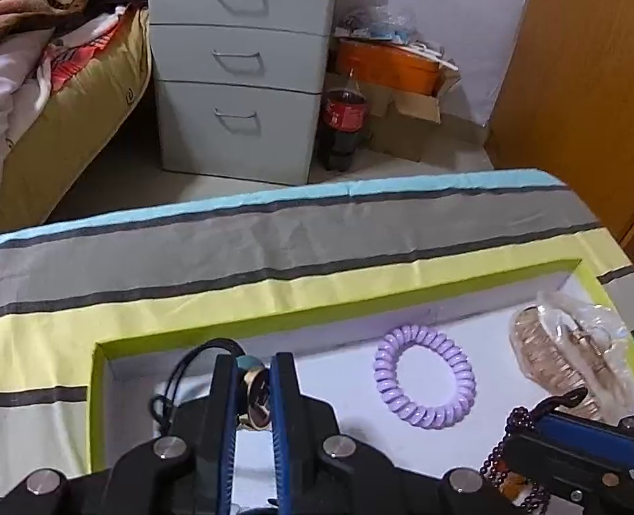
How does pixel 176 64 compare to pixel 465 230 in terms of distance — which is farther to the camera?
pixel 176 64

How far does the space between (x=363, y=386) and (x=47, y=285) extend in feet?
0.562

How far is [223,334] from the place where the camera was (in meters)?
0.162

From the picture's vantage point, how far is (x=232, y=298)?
0.673ft

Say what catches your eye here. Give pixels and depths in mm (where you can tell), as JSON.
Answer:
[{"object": "wooden wardrobe", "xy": [627, 0]}, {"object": "black cord", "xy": [256, 393]}, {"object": "green-rimmed white tray", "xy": [104, 389], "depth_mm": 139}]

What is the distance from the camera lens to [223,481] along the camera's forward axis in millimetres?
72

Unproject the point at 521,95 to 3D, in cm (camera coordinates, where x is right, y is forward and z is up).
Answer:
(64.5, 108.8, 48.6)

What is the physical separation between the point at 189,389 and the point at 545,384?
0.605 feet

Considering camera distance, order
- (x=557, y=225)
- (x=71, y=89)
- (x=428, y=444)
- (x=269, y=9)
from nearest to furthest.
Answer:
(x=428, y=444) → (x=557, y=225) → (x=71, y=89) → (x=269, y=9)

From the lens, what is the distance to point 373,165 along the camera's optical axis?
1.162 m

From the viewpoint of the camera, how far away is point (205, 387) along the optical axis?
16.9 cm

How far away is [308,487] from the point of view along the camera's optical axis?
72 millimetres

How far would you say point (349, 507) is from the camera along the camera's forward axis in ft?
0.219

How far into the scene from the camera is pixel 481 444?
0.564 ft

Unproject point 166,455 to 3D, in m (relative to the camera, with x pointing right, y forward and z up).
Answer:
(-0.029, 0.072, -0.040)

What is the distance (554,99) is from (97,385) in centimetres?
114.4

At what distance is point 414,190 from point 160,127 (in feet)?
2.712

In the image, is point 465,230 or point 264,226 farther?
point 465,230
